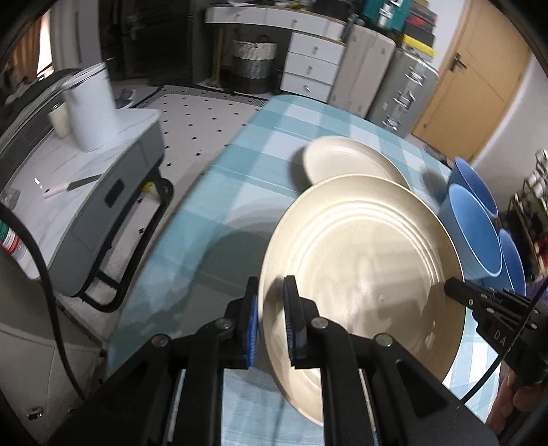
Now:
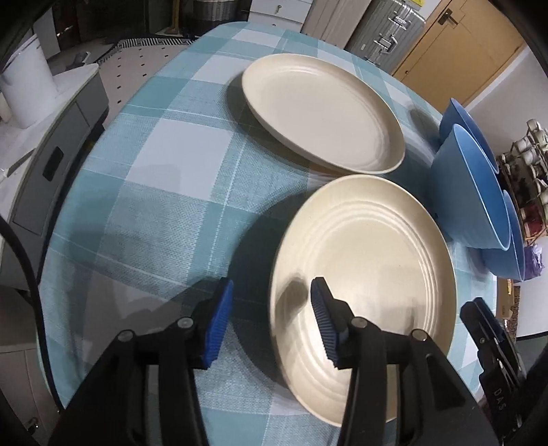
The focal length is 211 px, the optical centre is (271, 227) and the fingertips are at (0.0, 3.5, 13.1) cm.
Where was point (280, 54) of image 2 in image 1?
[326, 137]
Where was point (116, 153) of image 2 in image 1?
[214, 203]
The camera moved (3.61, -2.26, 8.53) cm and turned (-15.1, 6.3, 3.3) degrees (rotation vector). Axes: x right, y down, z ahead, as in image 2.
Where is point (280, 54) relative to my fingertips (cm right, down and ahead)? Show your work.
Match in image 1: (326, 137)
Lens distortion: too large to triangulate
Depth by eye ≈ 19.7 cm
Right of the camera ≈ 1.1 cm
Down from the camera ≈ -21.6 cm
Offset = (right, down, depth) - fingertips = (1.1, -21.6, 19.7) - (0.0, 3.5, 13.1) = (1.1, -25.1, 6.6) cm
Would the fingertips close on that exact spot? no
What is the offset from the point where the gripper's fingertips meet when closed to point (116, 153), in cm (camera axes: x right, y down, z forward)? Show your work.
Match in image 1: (214, 203)
Lens distortion: too large to triangulate
Depth by eye ≈ 14.1 cm
Right of the camera ≈ -13.8 cm
Down from the camera ≈ -6.6 cm
Offset = (right, down, depth) - fingertips = (-13.8, -6.6, 14.1) - (0.0, 3.5, 13.1) = (-13.8, -10.1, 1.0) cm
Would the fingertips close on that exact spot? no
